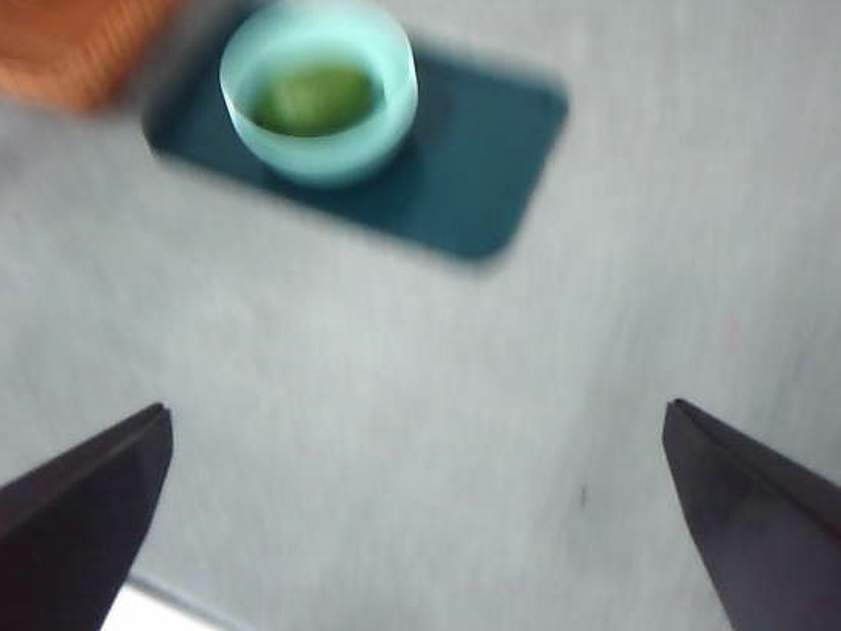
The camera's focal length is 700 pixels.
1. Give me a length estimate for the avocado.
0.075 metres
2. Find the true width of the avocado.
0.046 metres
